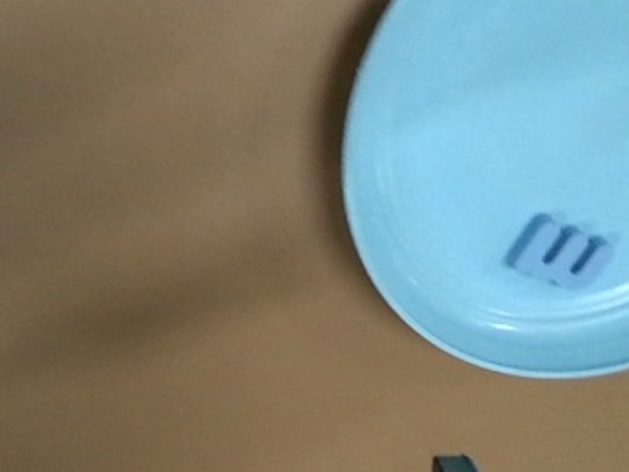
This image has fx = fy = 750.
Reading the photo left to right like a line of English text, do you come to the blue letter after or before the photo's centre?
after
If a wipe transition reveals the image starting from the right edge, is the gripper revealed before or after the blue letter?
after
